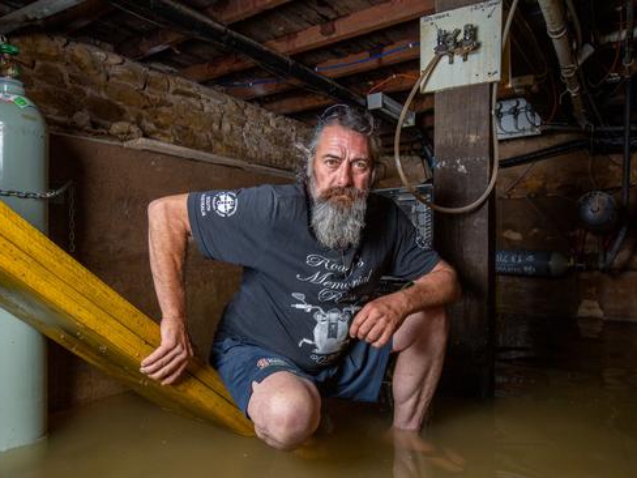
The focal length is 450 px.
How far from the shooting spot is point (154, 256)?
4.47ft

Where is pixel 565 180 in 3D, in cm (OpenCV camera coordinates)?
(260, -61, 486)

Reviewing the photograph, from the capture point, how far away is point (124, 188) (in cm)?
216

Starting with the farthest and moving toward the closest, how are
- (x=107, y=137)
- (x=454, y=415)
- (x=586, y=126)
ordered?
(x=586, y=126) → (x=107, y=137) → (x=454, y=415)

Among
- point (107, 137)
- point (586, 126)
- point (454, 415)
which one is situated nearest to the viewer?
point (454, 415)

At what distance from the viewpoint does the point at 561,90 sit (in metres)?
3.68

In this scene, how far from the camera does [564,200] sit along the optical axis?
15.7 ft

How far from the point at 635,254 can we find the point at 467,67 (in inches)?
144

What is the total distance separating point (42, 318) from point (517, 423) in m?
1.69

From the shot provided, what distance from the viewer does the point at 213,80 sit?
12.2ft

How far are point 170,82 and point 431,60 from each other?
7.63 ft

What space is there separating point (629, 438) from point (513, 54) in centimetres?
216

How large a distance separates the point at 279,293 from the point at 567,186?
4.41m

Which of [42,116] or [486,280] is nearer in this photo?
[42,116]

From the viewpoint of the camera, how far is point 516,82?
3035mm

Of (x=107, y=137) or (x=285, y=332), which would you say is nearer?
(x=285, y=332)

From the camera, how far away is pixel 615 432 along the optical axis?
1650 mm

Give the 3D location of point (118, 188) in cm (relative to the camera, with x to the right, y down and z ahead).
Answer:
(-96, -24, 213)

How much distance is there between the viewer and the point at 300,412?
120 cm

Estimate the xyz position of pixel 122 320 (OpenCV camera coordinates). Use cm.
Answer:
(-55, 23, 125)

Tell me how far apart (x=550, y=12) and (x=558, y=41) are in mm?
334

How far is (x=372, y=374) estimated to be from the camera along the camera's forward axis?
5.16 ft
